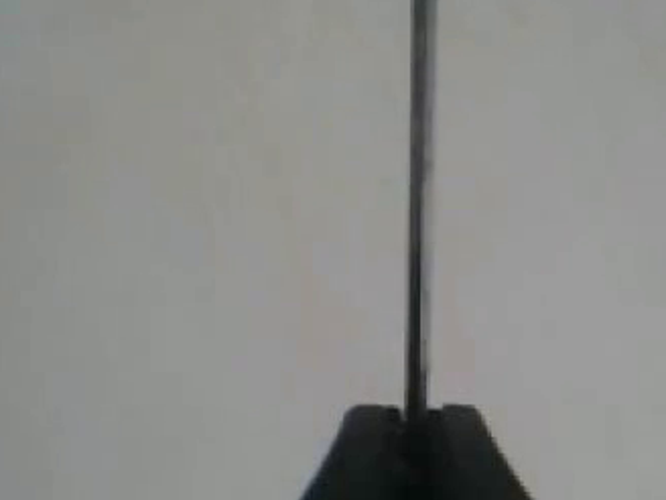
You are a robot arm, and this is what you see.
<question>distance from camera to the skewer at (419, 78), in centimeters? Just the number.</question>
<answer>23.6</answer>
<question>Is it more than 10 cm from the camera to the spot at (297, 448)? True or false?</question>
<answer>True</answer>
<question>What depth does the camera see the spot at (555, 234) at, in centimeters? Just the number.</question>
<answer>25.4</answer>
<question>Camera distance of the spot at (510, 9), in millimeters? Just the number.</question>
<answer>238</answer>
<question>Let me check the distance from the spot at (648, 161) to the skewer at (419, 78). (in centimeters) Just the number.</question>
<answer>6.8</answer>
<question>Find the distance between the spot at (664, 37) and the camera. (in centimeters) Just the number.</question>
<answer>25.1</answer>
